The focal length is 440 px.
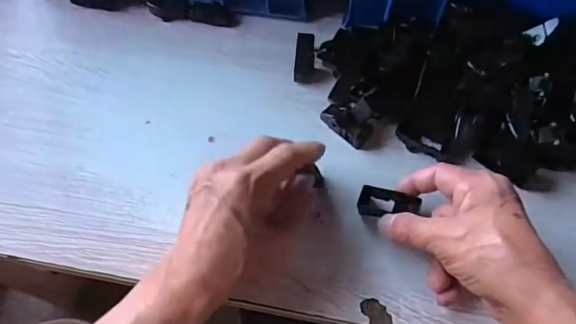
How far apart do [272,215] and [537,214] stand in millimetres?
230

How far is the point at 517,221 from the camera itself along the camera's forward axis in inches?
11.61

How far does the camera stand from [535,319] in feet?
0.856

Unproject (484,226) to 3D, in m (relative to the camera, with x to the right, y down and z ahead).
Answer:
(0.129, 0.042, 0.292)

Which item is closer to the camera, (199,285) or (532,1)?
(199,285)

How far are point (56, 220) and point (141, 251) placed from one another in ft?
0.268

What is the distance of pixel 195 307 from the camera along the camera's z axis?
0.986ft

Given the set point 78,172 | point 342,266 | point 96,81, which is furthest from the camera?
point 96,81

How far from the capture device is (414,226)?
0.324 metres

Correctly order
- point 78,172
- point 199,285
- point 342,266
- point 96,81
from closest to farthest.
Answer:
1. point 199,285
2. point 342,266
3. point 78,172
4. point 96,81

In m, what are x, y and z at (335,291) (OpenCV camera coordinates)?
(0.037, 0.102, 0.349)

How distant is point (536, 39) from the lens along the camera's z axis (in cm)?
38.7

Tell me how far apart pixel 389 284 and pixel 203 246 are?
0.150 m

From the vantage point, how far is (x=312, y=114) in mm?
428

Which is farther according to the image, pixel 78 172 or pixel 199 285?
pixel 78 172

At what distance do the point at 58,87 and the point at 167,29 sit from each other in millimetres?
126

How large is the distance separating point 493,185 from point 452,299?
91 millimetres

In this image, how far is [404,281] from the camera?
351 mm

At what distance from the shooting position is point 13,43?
0.477 meters

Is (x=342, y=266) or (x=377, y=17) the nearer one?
(x=342, y=266)

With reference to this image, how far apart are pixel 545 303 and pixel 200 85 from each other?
34.0cm

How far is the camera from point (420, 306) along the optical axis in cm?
34.3

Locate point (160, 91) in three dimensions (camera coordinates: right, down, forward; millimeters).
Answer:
(-127, -71, 440)
